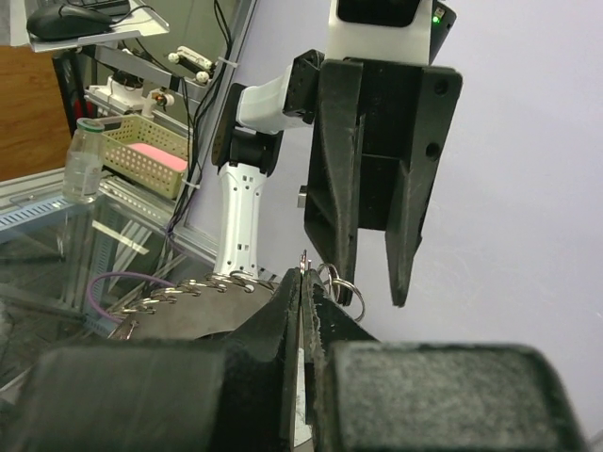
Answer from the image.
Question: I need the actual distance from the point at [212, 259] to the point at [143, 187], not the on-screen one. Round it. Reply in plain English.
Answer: 0.29 m

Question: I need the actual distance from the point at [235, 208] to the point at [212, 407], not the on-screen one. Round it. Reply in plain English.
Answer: 0.50 m

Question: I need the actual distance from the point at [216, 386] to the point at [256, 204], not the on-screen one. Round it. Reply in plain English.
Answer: 0.51 m

